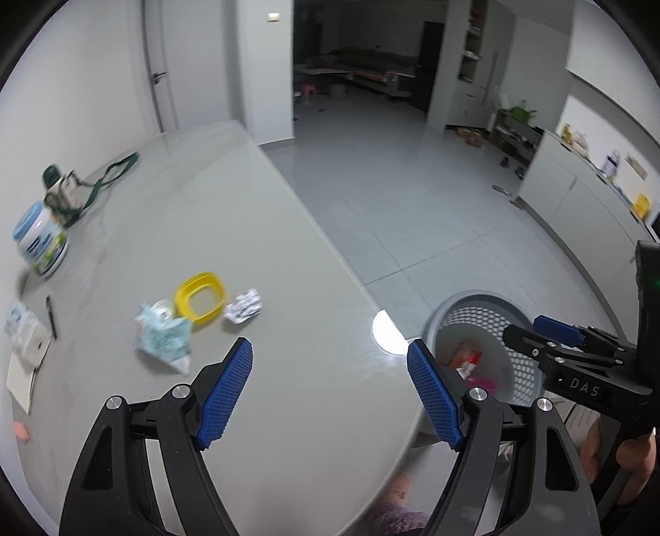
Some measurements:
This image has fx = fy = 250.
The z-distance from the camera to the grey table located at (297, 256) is 0.39 meters.
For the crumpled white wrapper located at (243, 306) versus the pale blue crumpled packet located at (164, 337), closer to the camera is the pale blue crumpled packet.
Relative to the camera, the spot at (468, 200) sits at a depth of 1.81 meters.
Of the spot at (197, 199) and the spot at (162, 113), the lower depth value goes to the spot at (197, 199).
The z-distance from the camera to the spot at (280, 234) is 0.41 meters.
